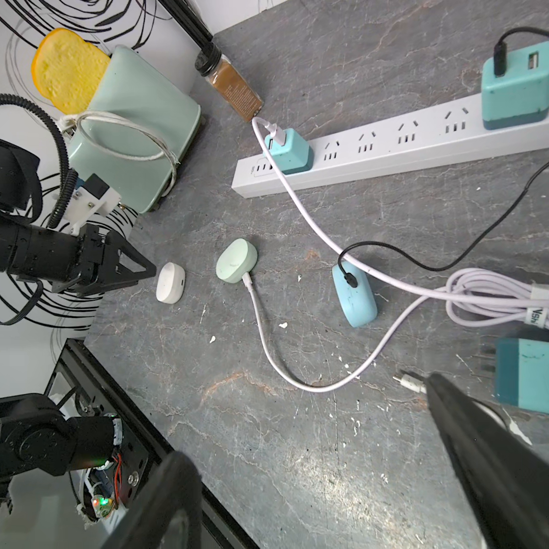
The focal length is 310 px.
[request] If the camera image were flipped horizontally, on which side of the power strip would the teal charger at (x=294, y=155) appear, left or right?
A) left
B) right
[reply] B)
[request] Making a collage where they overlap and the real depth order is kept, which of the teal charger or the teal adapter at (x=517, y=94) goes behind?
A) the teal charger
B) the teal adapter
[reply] A)
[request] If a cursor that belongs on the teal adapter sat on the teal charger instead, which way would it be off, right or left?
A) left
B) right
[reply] A)
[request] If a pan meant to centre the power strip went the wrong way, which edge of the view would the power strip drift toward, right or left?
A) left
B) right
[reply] B)
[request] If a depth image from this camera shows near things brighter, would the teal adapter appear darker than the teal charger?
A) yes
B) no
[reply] B)
